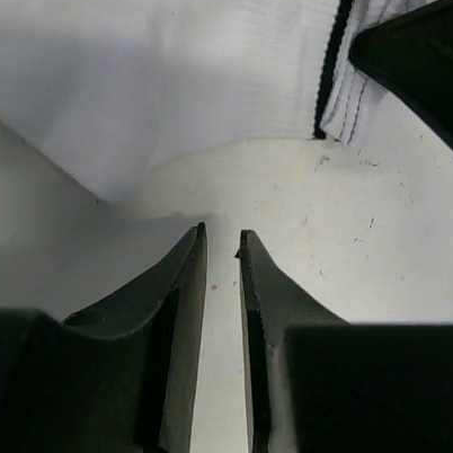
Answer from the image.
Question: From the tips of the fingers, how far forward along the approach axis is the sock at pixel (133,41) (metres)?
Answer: 0.037

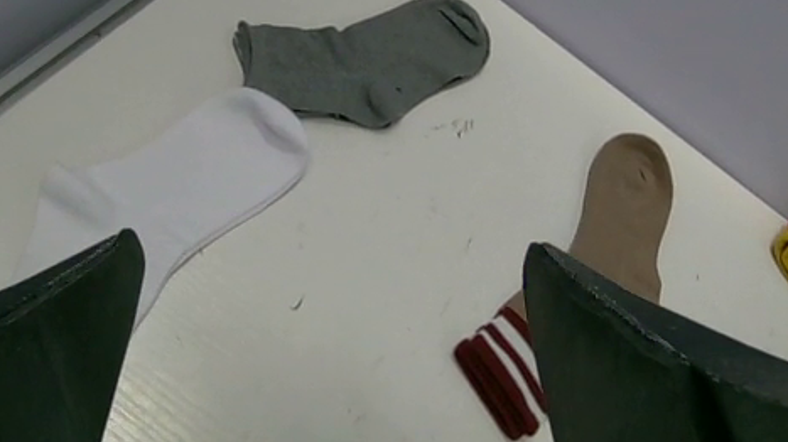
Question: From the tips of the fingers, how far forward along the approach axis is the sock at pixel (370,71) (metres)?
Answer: 0.320

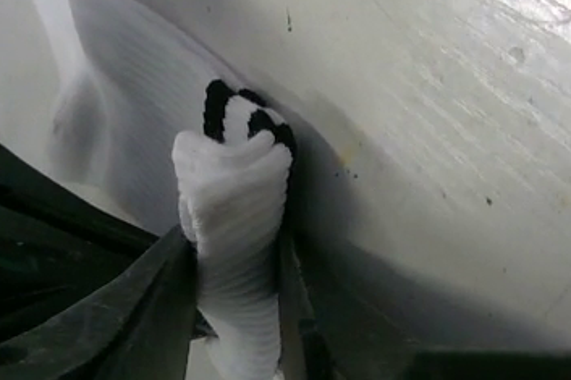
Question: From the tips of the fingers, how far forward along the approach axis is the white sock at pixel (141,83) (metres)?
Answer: 0.058

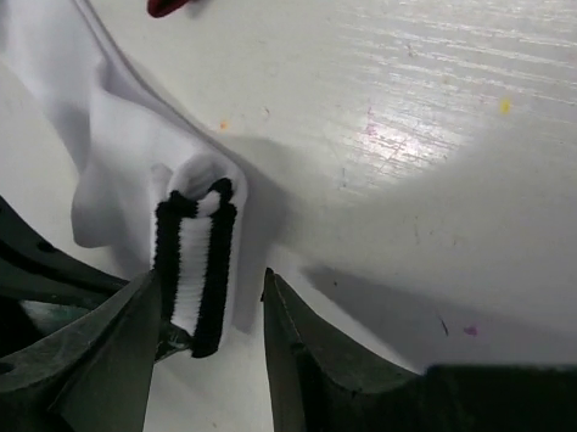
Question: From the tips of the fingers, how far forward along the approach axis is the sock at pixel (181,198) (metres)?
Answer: 0.019

